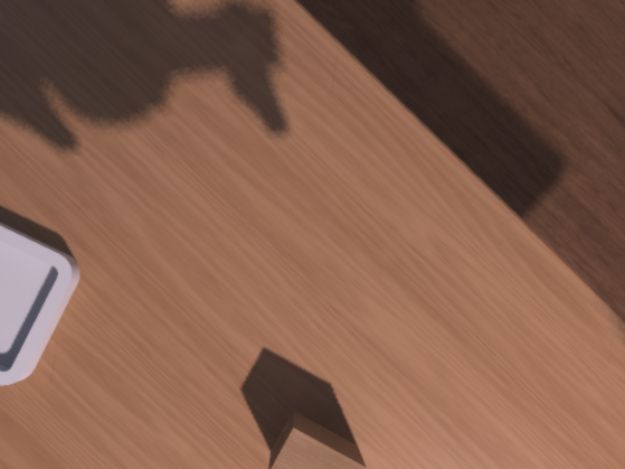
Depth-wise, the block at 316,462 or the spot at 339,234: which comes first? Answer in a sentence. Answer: The closer one is the block at 316,462.
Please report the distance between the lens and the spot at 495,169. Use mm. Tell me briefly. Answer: Roughly 1055 mm from the viewpoint.
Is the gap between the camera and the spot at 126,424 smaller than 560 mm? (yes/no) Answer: yes
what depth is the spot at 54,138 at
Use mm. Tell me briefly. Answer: Maybe 302 mm.
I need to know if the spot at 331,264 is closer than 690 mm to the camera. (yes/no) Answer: yes
